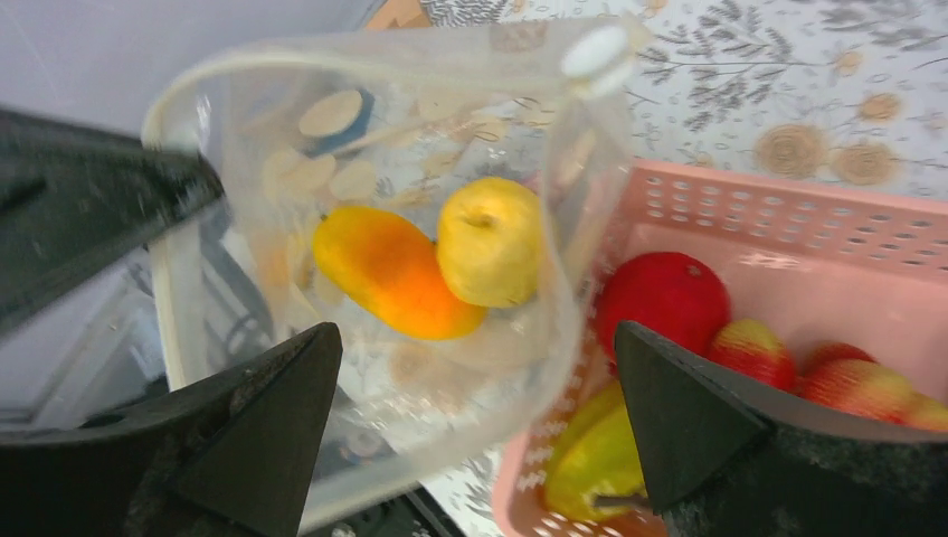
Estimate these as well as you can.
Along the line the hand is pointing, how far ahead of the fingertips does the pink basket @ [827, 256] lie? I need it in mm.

~106 mm

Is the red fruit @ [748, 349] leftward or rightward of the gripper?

right

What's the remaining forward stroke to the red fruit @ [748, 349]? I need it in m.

~0.033 m

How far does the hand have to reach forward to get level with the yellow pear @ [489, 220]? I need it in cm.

~10.0 cm

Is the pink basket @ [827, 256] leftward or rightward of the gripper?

right

